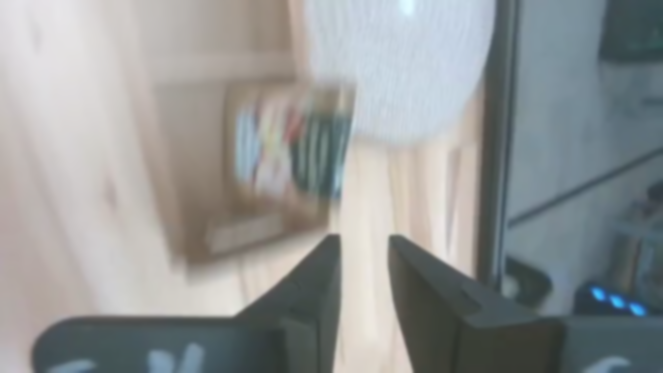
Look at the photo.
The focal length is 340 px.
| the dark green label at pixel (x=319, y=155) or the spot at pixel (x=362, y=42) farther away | spot at pixel (x=362, y=42) |
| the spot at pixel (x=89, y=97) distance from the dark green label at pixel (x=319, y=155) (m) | 0.113 |
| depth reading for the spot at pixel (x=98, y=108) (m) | 0.162 |
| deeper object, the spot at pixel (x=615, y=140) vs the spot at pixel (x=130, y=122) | spot at pixel (x=615, y=140) |
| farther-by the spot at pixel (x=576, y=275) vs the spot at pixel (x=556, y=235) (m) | 0.375 |
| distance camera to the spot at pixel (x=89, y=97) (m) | 0.159 |
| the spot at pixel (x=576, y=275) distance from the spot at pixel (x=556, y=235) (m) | 0.679 |
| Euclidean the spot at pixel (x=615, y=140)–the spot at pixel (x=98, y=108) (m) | 3.318 |
